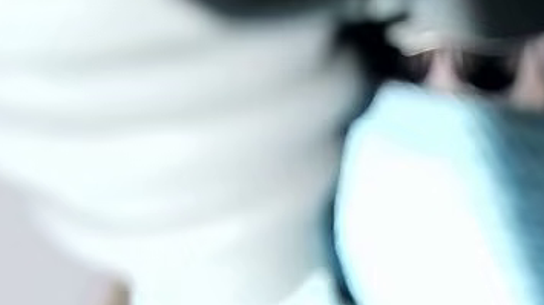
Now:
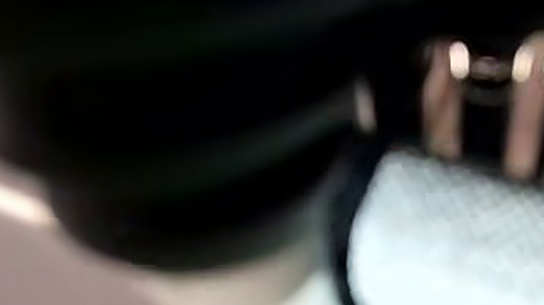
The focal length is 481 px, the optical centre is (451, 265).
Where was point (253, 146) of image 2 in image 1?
on the gripper
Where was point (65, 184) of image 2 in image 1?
on the gripper
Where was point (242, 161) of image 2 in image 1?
on the gripper
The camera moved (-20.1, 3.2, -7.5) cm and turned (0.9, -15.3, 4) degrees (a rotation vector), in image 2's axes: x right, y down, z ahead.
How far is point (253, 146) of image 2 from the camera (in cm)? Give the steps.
Same point in image 1: it moves with the camera, so can't triangulate
Estimated depth ≈ 6.1 cm
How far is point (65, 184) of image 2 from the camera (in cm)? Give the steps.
Same point in image 1: it moves with the camera, so can't triangulate
Estimated depth ≈ 5.9 cm
